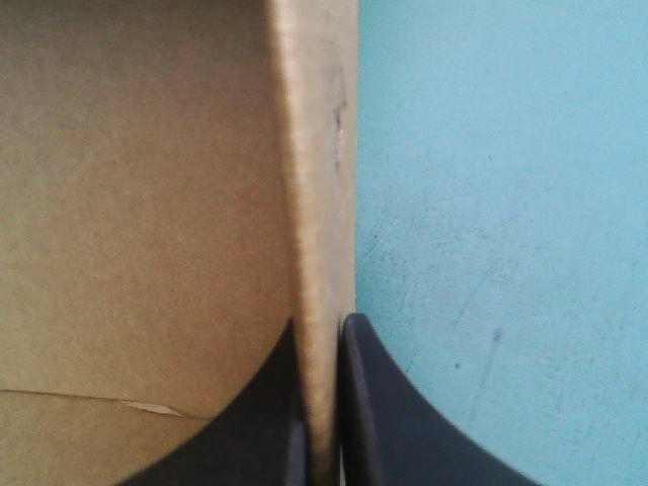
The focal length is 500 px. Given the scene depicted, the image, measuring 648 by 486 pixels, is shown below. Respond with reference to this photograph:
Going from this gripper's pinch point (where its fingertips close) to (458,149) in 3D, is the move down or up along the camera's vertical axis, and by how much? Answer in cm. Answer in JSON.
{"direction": "up", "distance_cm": 9.1}

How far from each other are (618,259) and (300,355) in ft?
1.221

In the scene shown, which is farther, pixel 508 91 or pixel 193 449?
pixel 508 91

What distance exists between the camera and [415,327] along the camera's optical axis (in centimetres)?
38.6

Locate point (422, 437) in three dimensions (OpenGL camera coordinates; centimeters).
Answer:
(1.4, -3.1, -7.1)

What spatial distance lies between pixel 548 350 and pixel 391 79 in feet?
0.841

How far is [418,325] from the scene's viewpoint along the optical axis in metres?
0.386

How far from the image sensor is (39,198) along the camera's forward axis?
0.198 meters

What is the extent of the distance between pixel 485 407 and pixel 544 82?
27.2cm

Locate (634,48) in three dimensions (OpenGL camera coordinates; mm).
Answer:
(268, 147, -433)

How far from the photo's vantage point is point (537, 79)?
1.423 feet

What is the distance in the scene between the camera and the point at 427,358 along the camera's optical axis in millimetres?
379

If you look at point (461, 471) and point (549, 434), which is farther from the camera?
point (549, 434)

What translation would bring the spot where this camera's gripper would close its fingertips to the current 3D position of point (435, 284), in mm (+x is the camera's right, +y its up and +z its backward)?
(88, -19, -271)

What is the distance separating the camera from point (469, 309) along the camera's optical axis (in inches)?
15.20

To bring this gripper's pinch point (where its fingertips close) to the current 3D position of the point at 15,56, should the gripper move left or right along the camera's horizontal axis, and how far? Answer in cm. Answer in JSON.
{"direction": "left", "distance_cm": 11.3}

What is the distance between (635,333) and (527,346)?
0.079 metres

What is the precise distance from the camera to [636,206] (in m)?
0.397

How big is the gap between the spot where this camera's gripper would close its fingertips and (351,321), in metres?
0.013

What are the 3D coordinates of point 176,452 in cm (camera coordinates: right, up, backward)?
(-1.9, -3.1, -6.6)

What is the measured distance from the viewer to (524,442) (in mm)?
358

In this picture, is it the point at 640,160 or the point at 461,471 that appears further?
the point at 640,160

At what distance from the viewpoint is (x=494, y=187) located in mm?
411

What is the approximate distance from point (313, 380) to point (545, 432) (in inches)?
13.19

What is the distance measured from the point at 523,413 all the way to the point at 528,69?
0.924ft
